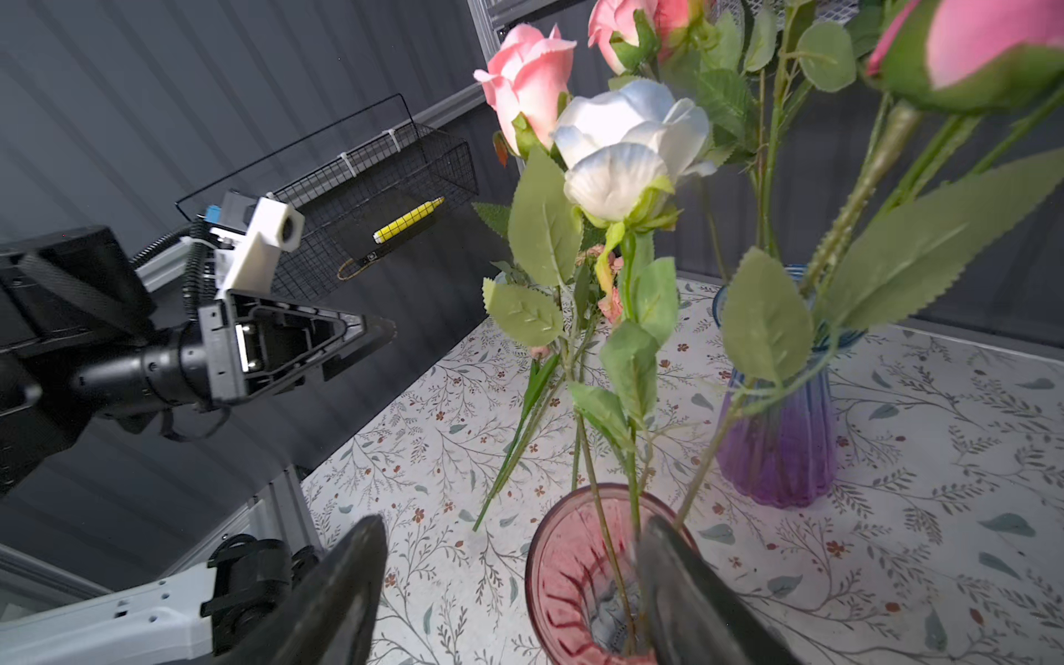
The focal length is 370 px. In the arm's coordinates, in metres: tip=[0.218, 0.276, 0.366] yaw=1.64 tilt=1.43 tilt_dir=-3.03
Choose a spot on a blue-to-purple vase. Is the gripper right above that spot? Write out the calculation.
Blue-to-purple vase: pixel (777, 449)
Going straight down, the gripper lands: below the picture
Offset right in the picture ≈ 0.170 m
Offset up in the picture ≈ 0.161 m
Picture right, in the arm's axes = (cos(yaw), sin(yaw)) = (cos(1.64), sin(1.64)) = (-0.069, 0.998)
Picture up, in the arm's axes = (-sin(yaw), cos(yaw)) = (-0.998, -0.069)
Move = offset right · picture right + offset up · picture up = 0.170 · (-0.069, 0.998) + 0.161 · (-0.998, -0.069) = (-0.172, 0.159) m
New position = tip + move = (0.218, 0.276) + (-0.172, 0.159) = (0.046, 0.435) m
Length of the move = √((-0.172)² + 0.159²) = 0.234 m
Lined up (within 0.02 m)? 0.234 ≥ 0.02, so no
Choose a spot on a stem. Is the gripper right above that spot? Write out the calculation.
Stem: pixel (903, 118)
Going straight down, the gripper lands: below the picture
Offset right in the picture ≈ 0.137 m
Offset up in the picture ≈ 0.073 m
Picture right, in the arm's axes = (cos(yaw), sin(yaw)) = (cos(1.64), sin(1.64)) = (-0.069, 0.998)
Picture up, in the arm's axes = (-sin(yaw), cos(yaw)) = (-0.998, -0.069)
Move = offset right · picture right + offset up · picture up = 0.137 · (-0.069, 0.998) + 0.073 · (-0.998, -0.069) = (-0.082, 0.132) m
New position = tip + move = (0.218, 0.276) + (-0.082, 0.132) = (0.136, 0.408) m
Length of the move = √((-0.082)² + 0.132²) = 0.155 m
Lined up (within 0.02 m)? 0.155 ≥ 0.02, so no
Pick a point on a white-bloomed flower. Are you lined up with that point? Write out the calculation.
White-bloomed flower: pixel (629, 137)
Going straight down, the gripper lands: below the picture
Offset right in the picture ≈ 0.072 m
Offset up in the picture ≈ 0.128 m
Picture right, in the arm's axes = (cos(yaw), sin(yaw)) = (cos(1.64), sin(1.64)) = (-0.069, 0.998)
Picture up, in the arm's axes = (-sin(yaw), cos(yaw)) = (-0.998, -0.069)
Move = offset right · picture right + offset up · picture up = 0.072 · (-0.069, 0.998) + 0.128 · (-0.998, -0.069) = (-0.133, 0.063) m
New position = tip + move = (0.218, 0.276) + (-0.133, 0.063) = (0.085, 0.339) m
Length of the move = √((-0.133)² + 0.063²) = 0.147 m
Lined up (within 0.02 m)? 0.147 ≥ 0.02, so no
